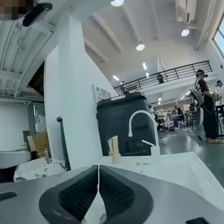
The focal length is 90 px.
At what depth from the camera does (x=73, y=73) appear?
72.8 cm

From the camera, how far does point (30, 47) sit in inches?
49.34

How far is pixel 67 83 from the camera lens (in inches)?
29.07

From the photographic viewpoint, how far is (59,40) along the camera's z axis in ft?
2.812

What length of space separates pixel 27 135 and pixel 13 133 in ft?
2.068

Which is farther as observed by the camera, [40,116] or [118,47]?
[118,47]

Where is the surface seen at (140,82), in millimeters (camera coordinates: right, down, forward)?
(1792, -1818, 5621)

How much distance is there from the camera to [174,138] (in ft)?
9.911

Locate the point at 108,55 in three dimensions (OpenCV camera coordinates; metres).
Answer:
(-0.167, -3.861, 5.887)

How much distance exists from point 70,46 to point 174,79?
5618mm

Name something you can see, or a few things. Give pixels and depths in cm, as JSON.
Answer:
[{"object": "curved white faucet", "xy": [155, 149], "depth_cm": 53.0}, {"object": "cup", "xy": [115, 158], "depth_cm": 63.0}]

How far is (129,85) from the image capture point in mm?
5775

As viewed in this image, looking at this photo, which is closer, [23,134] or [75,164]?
[75,164]

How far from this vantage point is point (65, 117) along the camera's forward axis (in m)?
0.726

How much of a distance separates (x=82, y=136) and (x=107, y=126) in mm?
283

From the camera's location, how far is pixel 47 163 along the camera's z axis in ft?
2.453

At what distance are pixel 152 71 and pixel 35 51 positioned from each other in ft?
19.146

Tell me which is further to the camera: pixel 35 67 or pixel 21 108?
pixel 21 108
